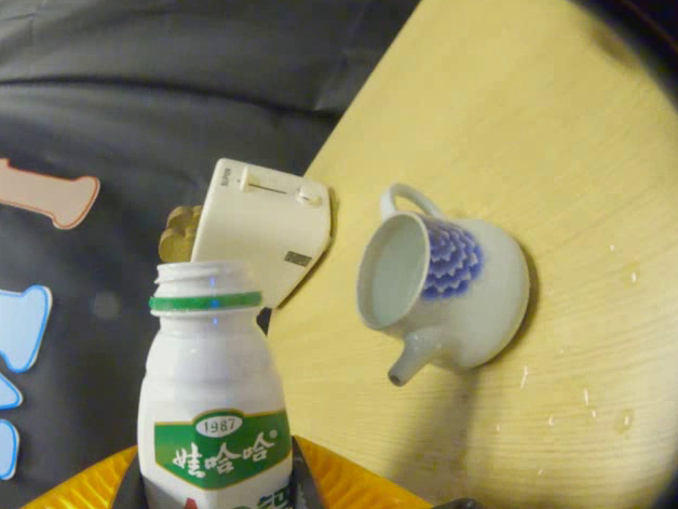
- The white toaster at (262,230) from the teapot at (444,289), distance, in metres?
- Approx. 0.297 m.
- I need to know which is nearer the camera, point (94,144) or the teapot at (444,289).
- The teapot at (444,289).
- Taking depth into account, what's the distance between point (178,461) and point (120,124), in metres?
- Approx. 0.735 m.
